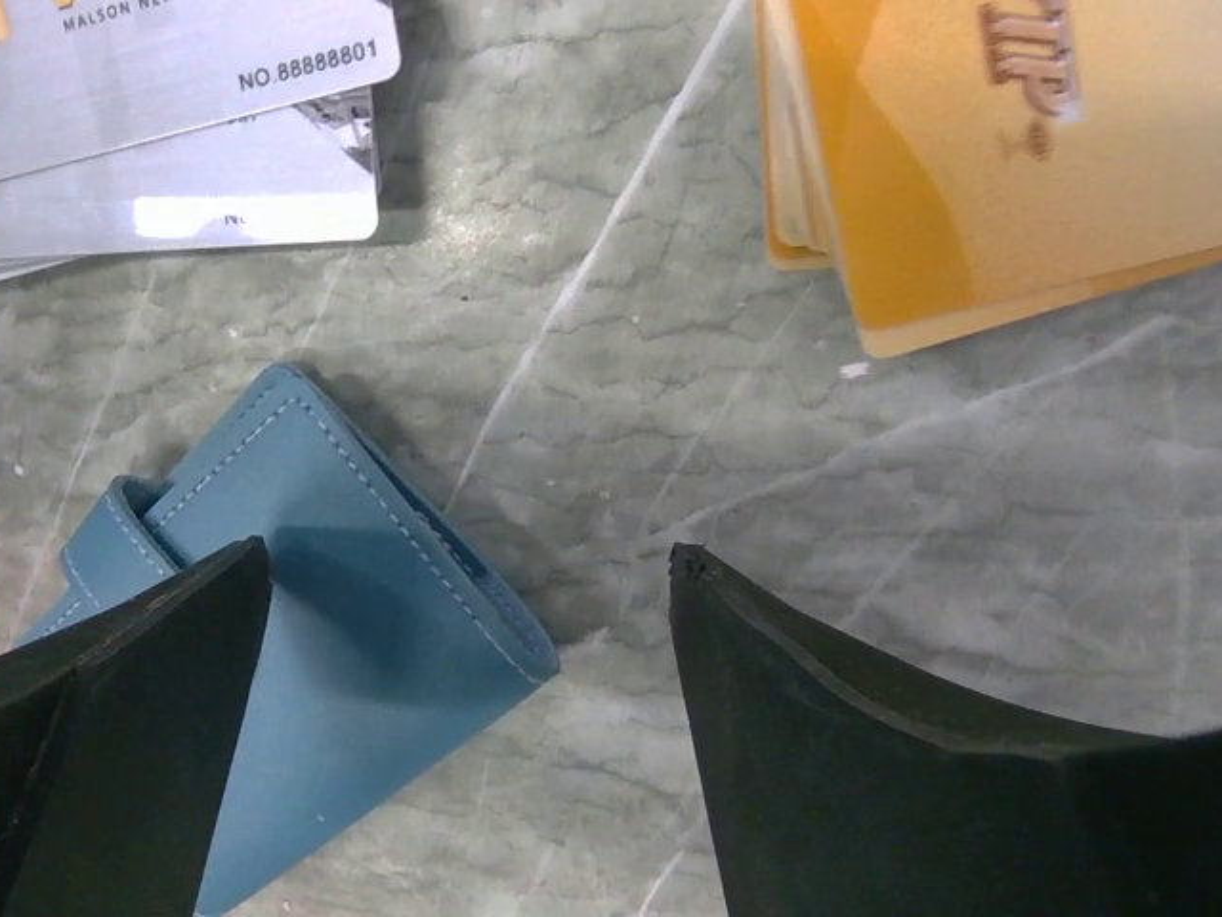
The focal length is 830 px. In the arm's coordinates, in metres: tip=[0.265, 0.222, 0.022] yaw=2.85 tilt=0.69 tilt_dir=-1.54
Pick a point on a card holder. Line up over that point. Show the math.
Card holder: at (409, 650)
Going straight down, the gripper lands at: (462, 558)
Offset right in the picture: about -0.009 m
Offset up in the picture: about -0.017 m
Picture right, in the arm's axes = (cos(yaw), sin(yaw)) = (cos(2.85), sin(2.85)) = (-0.958, 0.287)
Picture up, in the arm's axes = (-sin(yaw), cos(yaw)) = (-0.287, -0.958)
Move = offset right * picture right + offset up * picture up = -0.009 * (-0.958, 0.287) + (-0.017) * (-0.287, -0.958) = (0.014, 0.014) m
Goal = tip + move = (0.265, 0.222) + (0.014, 0.014) = (0.279, 0.236) m
Length of the move = sqrt(0.014^2 + 0.014^2) = 0.01980 m
Lined up already (within 0.02 m)? 0.01980 < 0.02, so yes
